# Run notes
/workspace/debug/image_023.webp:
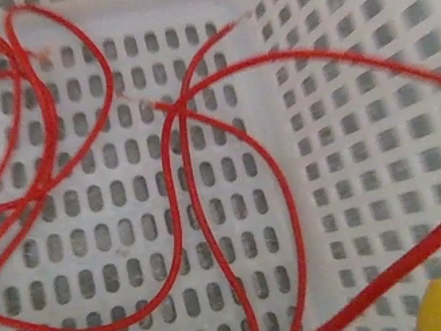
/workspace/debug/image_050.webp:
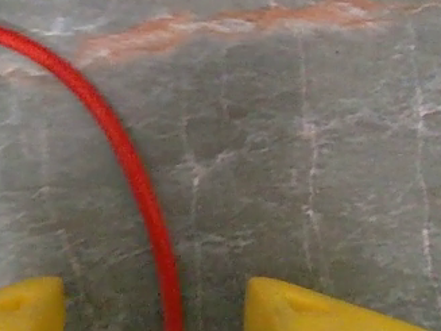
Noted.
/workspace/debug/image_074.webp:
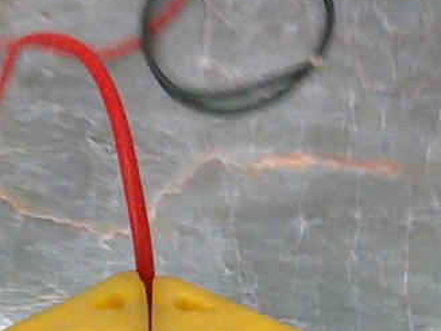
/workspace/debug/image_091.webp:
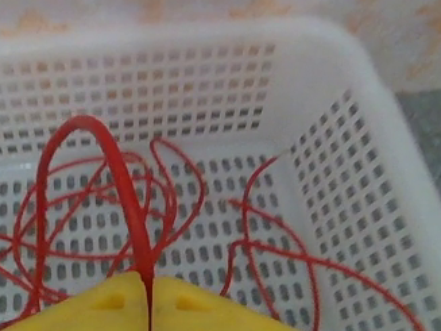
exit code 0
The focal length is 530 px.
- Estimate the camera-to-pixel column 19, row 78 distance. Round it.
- around 32 centimeters
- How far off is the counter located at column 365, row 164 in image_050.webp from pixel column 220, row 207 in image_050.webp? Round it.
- around 3 centimeters
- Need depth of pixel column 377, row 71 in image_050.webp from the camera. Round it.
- around 9 centimeters
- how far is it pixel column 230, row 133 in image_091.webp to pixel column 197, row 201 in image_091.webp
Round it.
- around 6 centimeters
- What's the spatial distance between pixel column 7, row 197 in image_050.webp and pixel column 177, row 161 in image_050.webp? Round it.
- around 3 centimeters
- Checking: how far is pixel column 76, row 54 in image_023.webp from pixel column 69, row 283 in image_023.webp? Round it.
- around 9 centimeters
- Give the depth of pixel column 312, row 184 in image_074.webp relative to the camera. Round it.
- around 22 centimeters
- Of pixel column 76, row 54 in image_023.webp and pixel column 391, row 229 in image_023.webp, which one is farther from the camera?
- pixel column 76, row 54 in image_023.webp
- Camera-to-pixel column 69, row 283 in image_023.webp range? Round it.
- around 20 centimeters
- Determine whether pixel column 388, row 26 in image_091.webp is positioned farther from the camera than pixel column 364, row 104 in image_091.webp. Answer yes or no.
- yes
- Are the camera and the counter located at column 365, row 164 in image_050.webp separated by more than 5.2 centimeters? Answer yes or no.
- yes
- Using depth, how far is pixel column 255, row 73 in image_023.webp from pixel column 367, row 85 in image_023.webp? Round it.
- around 6 centimeters
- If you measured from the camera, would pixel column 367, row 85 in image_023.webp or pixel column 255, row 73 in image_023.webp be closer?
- pixel column 367, row 85 in image_023.webp
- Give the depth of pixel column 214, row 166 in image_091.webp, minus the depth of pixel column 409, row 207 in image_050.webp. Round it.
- 30 centimeters
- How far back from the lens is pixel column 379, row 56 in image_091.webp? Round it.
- around 41 centimeters
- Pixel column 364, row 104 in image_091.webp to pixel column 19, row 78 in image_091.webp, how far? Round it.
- around 21 centimeters
